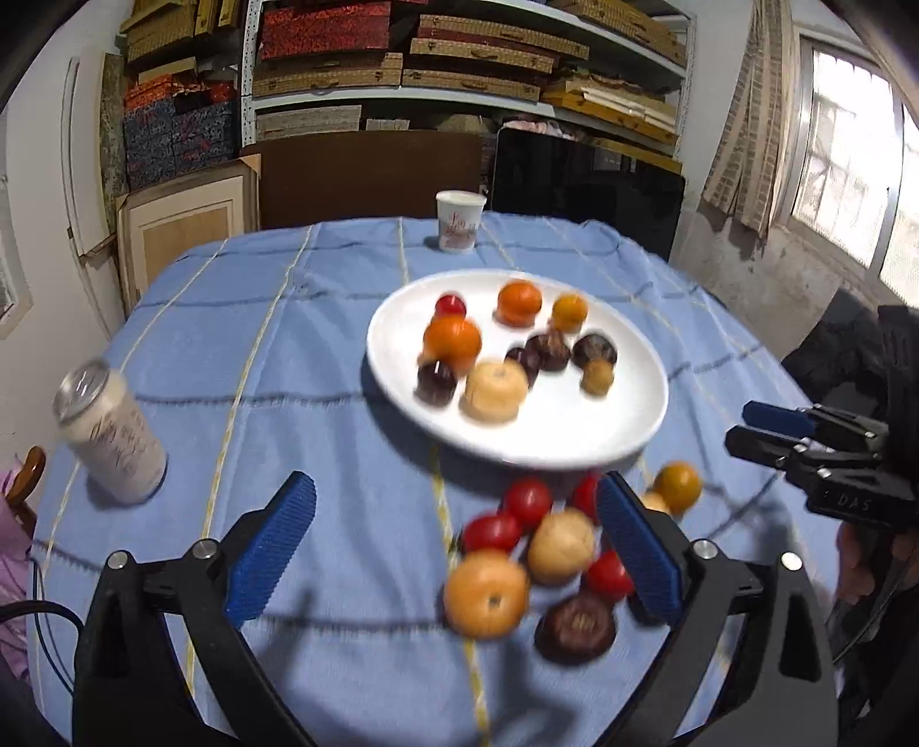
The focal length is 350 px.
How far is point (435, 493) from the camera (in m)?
0.21
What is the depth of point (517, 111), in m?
1.11
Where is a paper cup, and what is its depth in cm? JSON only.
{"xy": [459, 221], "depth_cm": 46.4}
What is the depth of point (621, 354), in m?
0.32
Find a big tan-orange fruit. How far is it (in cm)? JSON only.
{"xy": [486, 592], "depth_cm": 14.2}
